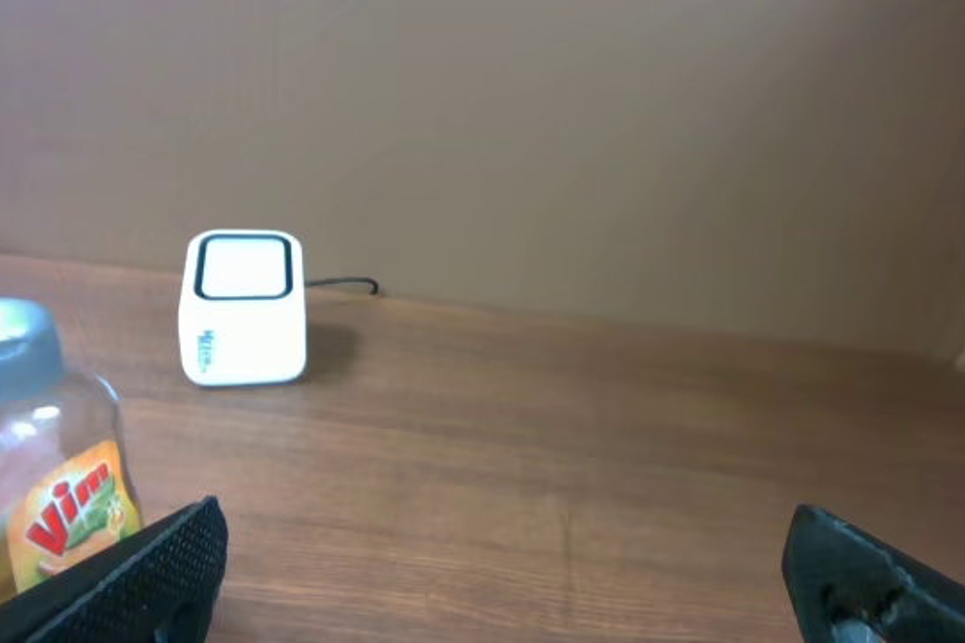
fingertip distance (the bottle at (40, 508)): 0.195 metres.
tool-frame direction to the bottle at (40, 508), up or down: Down.
